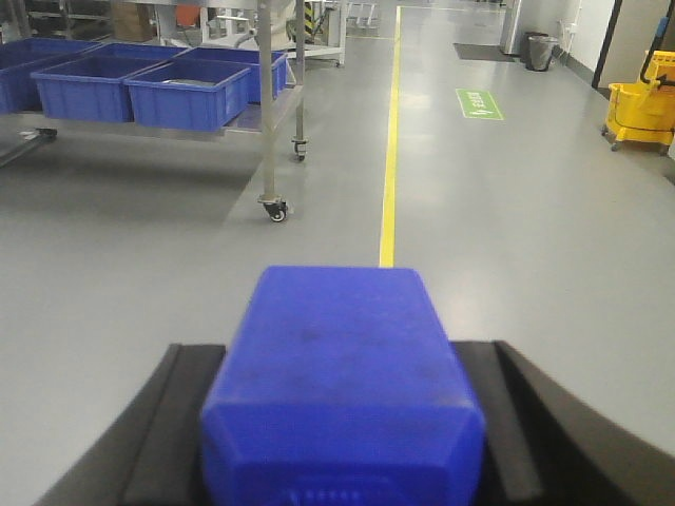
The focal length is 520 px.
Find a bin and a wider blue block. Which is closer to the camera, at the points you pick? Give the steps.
Bin: pixel (184, 94), depth ≈ 190.6 cm
Wider blue block: pixel (341, 403), depth ≈ 7.5 cm
Depths: 7.5 < 190.6
Closer: wider blue block
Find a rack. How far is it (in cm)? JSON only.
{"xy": [261, 120], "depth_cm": 199.4}
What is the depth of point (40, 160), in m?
2.72
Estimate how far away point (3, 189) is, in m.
2.41
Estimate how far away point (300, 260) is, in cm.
196.2
